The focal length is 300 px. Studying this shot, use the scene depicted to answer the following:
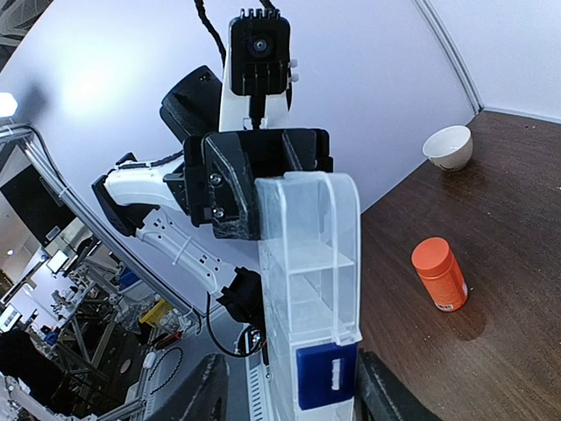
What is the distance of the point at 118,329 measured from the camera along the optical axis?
11.589 ft

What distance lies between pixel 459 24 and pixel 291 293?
79.9cm

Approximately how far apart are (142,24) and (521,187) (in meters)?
0.839

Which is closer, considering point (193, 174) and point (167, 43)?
point (193, 174)

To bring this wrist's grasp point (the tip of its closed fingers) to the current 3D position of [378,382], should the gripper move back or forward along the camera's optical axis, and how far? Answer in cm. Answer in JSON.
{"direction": "back", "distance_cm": 2.1}

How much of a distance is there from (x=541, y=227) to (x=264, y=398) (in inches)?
21.09

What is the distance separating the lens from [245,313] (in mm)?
522

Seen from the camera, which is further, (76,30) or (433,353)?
(76,30)

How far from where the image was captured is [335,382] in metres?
0.084

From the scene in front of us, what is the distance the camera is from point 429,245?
13.68 inches

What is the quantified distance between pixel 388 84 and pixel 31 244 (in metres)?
4.682

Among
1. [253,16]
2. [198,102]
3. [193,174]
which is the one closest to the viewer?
[253,16]

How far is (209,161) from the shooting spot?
17.2 centimetres

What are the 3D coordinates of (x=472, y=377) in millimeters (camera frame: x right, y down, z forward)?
(226, 203, 268)

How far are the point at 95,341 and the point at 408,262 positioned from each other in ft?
13.669

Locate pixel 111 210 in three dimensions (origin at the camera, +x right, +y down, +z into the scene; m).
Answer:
(-0.288, 0.004, 0.439)

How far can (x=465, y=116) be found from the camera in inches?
28.58

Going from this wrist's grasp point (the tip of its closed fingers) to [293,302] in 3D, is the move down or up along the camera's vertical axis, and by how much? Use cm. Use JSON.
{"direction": "up", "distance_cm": 2.8}

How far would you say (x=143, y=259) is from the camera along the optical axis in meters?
0.724

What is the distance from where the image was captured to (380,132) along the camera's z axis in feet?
2.323

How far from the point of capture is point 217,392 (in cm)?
8.4

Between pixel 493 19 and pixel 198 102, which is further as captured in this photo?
pixel 493 19

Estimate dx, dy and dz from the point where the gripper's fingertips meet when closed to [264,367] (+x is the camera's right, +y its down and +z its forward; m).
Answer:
(-0.041, 0.248, 0.418)

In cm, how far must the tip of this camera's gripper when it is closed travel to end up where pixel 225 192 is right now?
10.9

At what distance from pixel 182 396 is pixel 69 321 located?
394.9 centimetres

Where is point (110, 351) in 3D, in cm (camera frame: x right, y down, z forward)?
(-233.2, 190.5, 318.1)

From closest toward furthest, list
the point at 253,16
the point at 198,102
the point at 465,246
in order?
the point at 253,16 → the point at 198,102 → the point at 465,246
